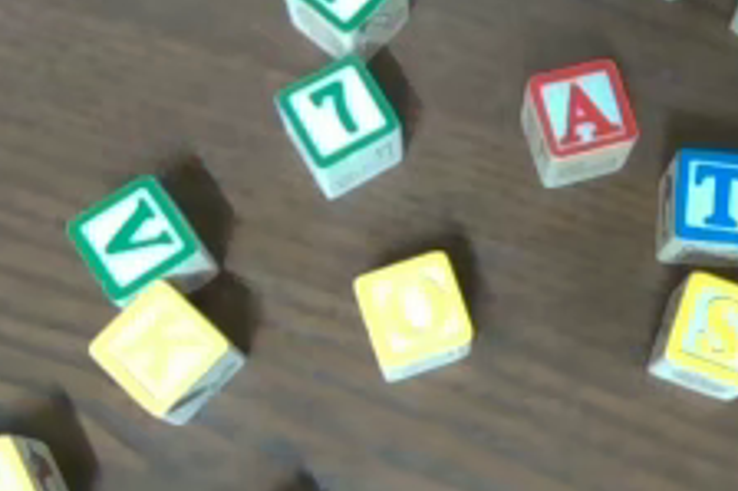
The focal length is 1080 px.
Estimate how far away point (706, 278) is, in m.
0.333
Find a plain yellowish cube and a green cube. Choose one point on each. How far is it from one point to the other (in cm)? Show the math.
Plain yellowish cube: at (169, 357), depth ≈ 31.4 cm
Green cube: at (133, 235), depth ≈ 32.1 cm
Difference across the image ≈ 3.9 cm
Depth difference = 32.1 - 31.4 = 0.7 cm
Distance = √(difference across the image² + depth difference²) = √(3.9² + 0.7²) = 4.0 cm
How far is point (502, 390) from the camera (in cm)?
35.1
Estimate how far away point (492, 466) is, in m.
0.345
